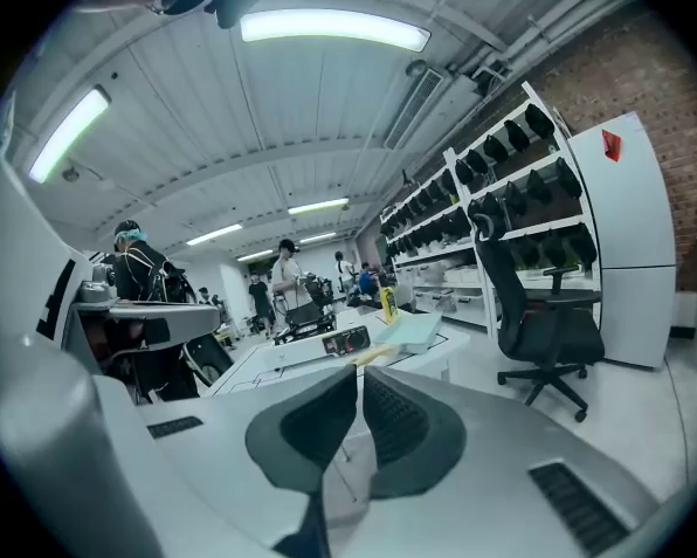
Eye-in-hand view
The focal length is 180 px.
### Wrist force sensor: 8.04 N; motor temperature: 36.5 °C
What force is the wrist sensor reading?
8.04 N

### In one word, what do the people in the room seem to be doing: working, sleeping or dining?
Working

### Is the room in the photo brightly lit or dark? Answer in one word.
Bright

### Between the spot seen at (418, 326) and the spot at (466, 247), which is further from where the shot was taken?
The spot at (466, 247).

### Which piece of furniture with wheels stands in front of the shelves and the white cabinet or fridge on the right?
A black office chair

